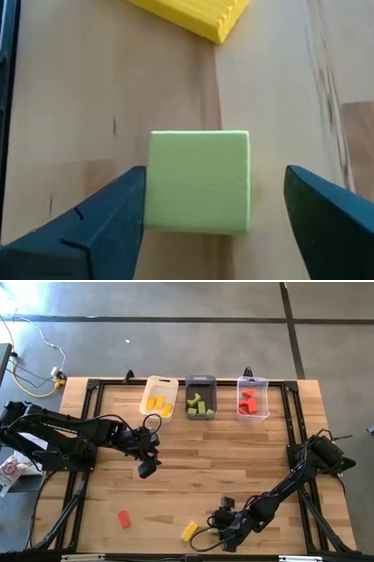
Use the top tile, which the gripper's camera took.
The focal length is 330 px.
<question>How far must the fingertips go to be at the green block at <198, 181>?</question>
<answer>0.016 metres</answer>
